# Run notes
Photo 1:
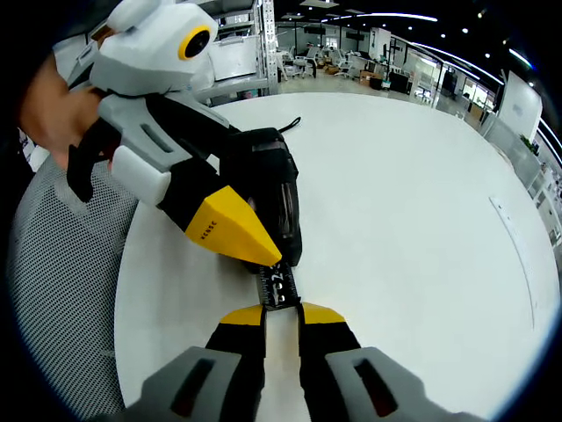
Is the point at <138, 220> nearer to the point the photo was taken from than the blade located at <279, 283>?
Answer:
no
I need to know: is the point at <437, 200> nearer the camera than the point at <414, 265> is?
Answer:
no
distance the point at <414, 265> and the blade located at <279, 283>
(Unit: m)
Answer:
roughly 0.121 meters
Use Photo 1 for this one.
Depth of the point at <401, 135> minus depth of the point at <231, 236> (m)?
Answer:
roughly 0.188 meters
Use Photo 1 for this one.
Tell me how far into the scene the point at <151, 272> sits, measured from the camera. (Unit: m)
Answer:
roughly 0.140 meters
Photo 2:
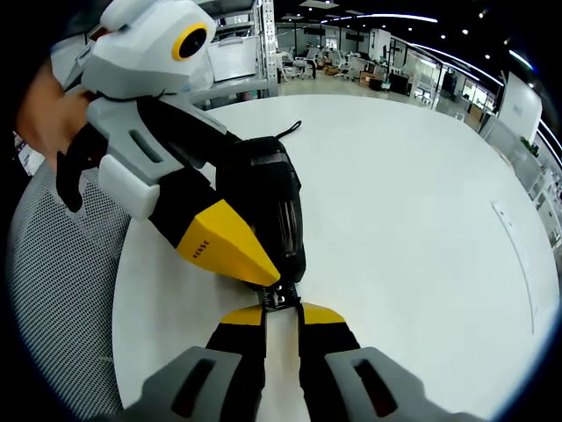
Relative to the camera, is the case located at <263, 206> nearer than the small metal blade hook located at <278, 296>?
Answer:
yes
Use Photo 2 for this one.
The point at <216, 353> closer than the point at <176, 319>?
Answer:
yes
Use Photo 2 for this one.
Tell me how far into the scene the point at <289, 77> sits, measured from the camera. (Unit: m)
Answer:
roughly 3.449 meters
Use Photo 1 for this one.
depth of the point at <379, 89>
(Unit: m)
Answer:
roughly 3.149 meters
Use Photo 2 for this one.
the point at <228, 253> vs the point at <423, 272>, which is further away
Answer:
the point at <423, 272>
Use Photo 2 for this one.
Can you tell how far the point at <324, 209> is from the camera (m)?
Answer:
roughly 0.173 meters
